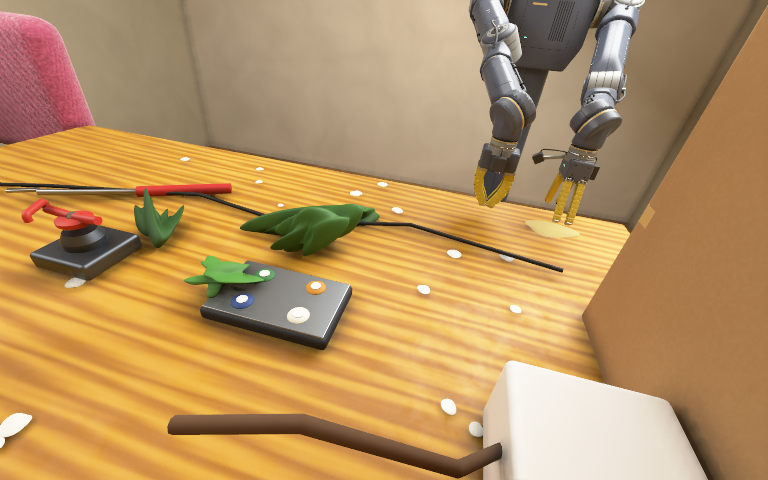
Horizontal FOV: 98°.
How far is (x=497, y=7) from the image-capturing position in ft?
3.53

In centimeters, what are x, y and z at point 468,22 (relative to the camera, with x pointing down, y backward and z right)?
(-144.3, -221.2, 56.1)

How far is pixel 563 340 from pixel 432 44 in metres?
2.33

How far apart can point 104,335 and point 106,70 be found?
246.7 cm

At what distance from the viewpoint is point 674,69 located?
2086 mm

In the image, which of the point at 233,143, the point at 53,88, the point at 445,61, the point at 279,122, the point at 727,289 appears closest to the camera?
the point at 727,289

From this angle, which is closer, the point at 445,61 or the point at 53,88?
the point at 53,88

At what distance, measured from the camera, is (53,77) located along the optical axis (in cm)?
112.7

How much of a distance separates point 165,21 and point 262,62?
70.8 centimetres

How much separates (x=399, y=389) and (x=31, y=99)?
1.60 metres

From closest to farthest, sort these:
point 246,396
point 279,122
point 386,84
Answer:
point 246,396 < point 386,84 < point 279,122

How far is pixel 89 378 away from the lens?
45.1 cm

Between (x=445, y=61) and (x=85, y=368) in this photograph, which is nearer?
(x=85, y=368)

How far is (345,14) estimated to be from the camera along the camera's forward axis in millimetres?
2359

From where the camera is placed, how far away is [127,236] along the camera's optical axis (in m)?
0.66

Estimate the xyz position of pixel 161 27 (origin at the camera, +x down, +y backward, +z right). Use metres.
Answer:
(-1.567, -2.458, -1.640)

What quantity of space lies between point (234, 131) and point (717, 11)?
3.49 meters

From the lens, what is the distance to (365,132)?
277.3 centimetres

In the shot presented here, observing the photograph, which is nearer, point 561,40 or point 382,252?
point 382,252

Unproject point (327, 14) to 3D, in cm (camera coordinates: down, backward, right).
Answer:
(-161.4, -238.6, -40.4)

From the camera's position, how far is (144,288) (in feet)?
1.96

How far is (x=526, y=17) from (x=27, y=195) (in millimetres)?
1611

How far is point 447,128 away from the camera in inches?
102.33
